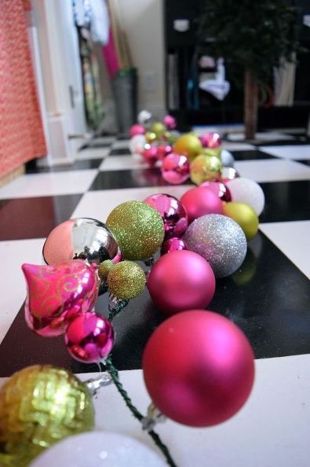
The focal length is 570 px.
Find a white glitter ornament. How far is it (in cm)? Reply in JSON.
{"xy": [217, 243], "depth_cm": 69.7}
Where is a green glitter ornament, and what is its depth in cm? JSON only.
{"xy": [136, 229], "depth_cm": 69.1}
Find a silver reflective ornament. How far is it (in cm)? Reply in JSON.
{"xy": [81, 243], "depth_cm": 63.5}
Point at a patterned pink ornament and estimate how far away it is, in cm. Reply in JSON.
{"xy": [58, 294], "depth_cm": 53.3}
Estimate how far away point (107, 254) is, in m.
0.647
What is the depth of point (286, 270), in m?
0.747
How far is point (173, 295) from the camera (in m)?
0.613
